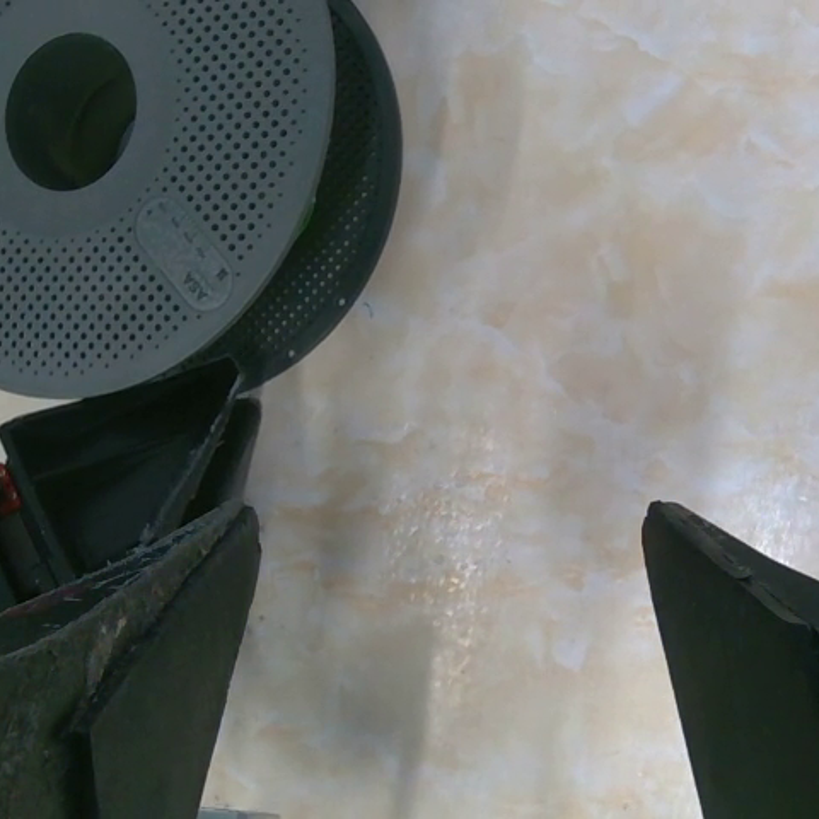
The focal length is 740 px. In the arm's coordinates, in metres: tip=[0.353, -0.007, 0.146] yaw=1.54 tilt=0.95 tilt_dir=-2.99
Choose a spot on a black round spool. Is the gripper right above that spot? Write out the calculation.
Black round spool: pixel (79, 238)
Going straight down, the gripper lands at: (546, 490)
Offset right in the picture ≈ -0.150 m
Offset up in the picture ≈ 0.086 m
Picture right, in the arm's axes = (cos(yaw), sin(yaw)) = (cos(1.54), sin(1.54)) = (0.031, 1.000)
Picture up, in the arm's axes = (-sin(yaw), cos(yaw)) = (-1.000, 0.031)
Move = offset right · picture right + offset up · picture up = -0.150 · (0.031, 1.000) + 0.086 · (-1.000, 0.031) = (-0.091, -0.147) m
Goal = tip + move = (0.353, -0.007) + (-0.091, -0.147) = (0.262, -0.154) m
Distance to move = √((-0.091)² + (-0.147)²) = 0.173 m
Lined up (within 0.02 m)? 0.173 ≥ 0.02, so no
